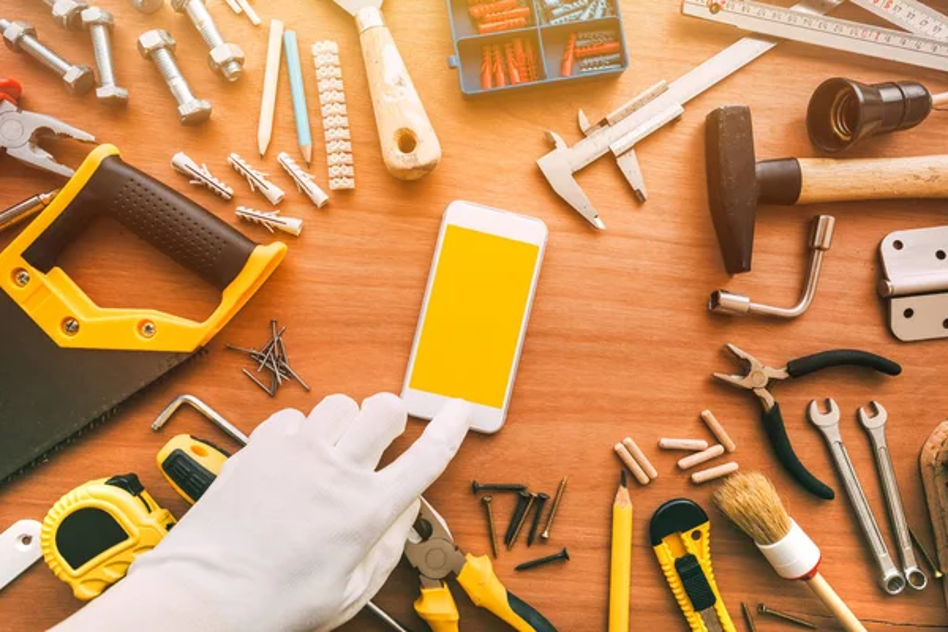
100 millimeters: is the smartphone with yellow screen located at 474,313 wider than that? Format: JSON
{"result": false}
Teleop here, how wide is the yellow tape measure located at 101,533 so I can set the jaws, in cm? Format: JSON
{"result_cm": 7.1}
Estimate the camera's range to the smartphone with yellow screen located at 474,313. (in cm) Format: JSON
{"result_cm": 63.3}
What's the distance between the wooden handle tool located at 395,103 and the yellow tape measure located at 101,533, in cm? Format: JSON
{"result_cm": 30.7}
